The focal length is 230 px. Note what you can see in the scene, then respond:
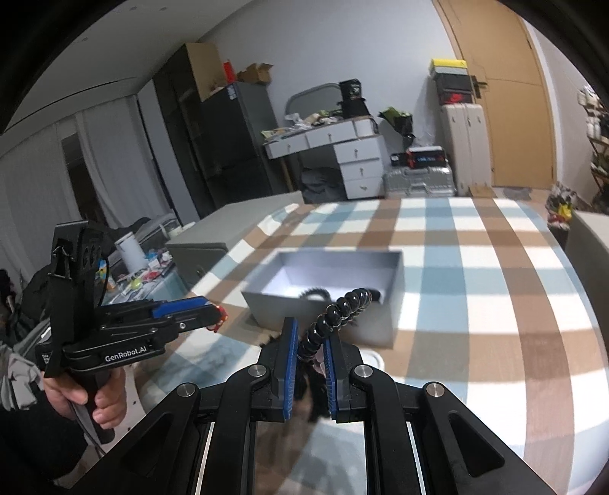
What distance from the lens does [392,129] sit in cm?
168.5

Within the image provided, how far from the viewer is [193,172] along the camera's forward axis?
7.930 ft

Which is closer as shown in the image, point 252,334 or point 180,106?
point 252,334

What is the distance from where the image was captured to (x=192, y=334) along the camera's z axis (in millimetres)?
335

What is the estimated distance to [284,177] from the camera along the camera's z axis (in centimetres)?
216.2

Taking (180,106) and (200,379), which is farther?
(180,106)

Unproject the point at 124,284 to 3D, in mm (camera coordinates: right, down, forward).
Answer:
(-922, 100, 892)

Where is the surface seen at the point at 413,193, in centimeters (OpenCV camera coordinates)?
(66.1, -45.3, 135.4)

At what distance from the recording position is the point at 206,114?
182.2cm

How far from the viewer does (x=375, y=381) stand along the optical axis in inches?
2.82

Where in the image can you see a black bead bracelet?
[341,308]

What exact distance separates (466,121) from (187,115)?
2.674m

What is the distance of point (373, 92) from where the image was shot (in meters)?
1.607

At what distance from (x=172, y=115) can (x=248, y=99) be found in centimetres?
117.1

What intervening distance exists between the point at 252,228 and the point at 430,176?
118.6 cm

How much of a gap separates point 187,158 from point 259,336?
9.279 feet

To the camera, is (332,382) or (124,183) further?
(124,183)

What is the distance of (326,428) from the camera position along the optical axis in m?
0.170
